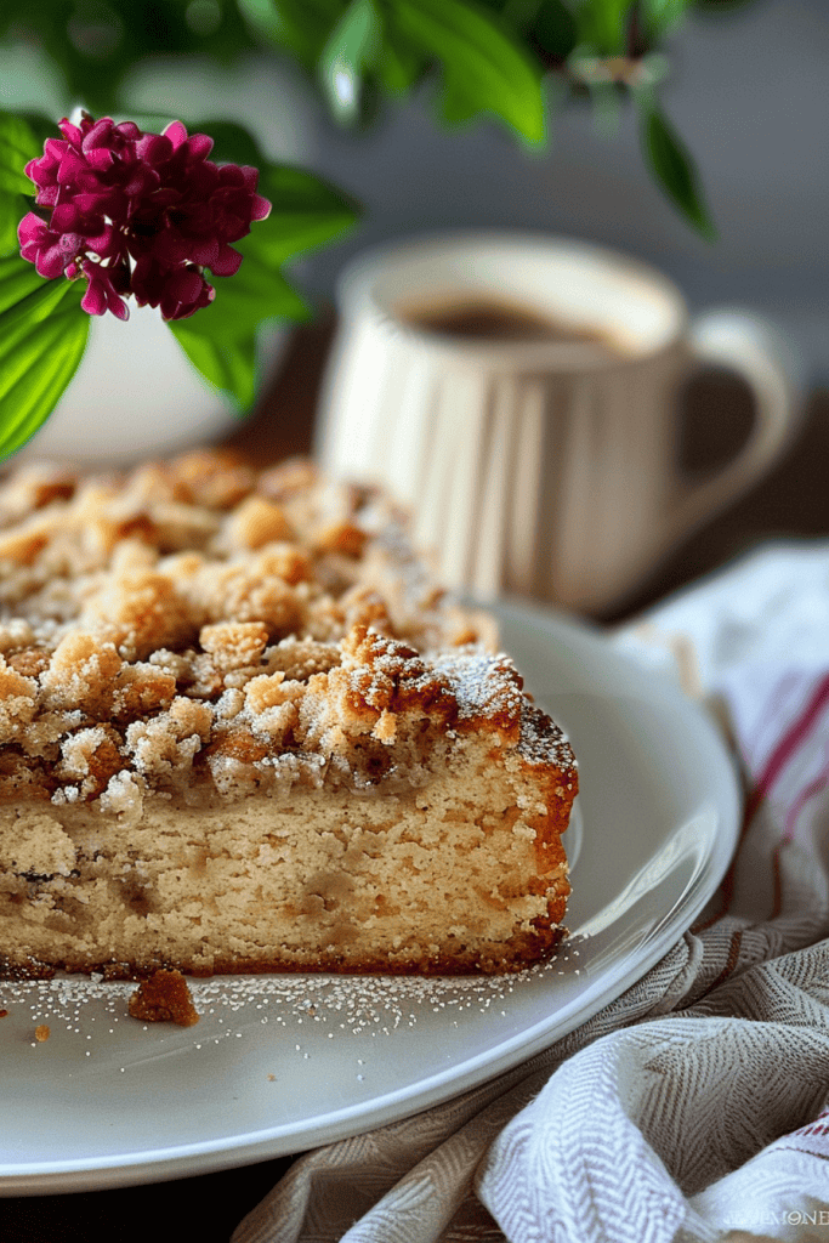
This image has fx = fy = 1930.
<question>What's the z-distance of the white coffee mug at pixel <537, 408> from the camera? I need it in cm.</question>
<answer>48.6 centimetres.</answer>
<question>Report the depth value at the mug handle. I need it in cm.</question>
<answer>50.7 centimetres.</answer>
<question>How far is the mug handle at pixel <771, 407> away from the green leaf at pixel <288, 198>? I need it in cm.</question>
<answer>15.0 centimetres.</answer>
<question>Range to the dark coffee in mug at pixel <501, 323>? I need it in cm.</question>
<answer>52.0 centimetres.</answer>
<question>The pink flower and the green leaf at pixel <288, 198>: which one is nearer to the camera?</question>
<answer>The pink flower.</answer>
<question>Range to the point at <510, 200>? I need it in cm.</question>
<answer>63.9 centimetres.</answer>
